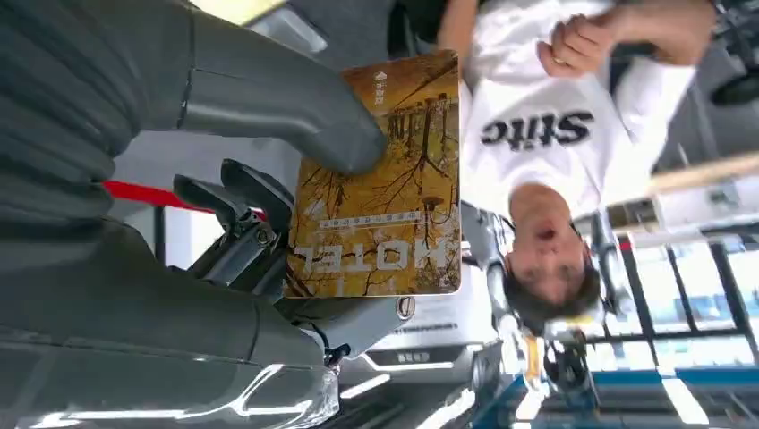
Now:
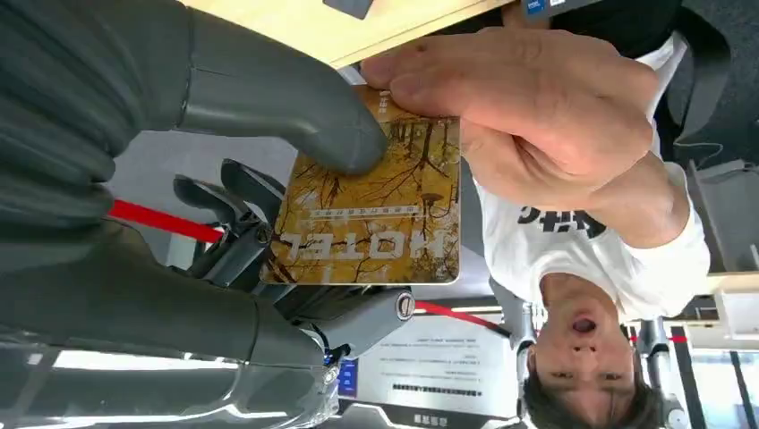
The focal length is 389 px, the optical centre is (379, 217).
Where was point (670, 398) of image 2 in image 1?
[619, 289]
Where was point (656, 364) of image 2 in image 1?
[607, 263]
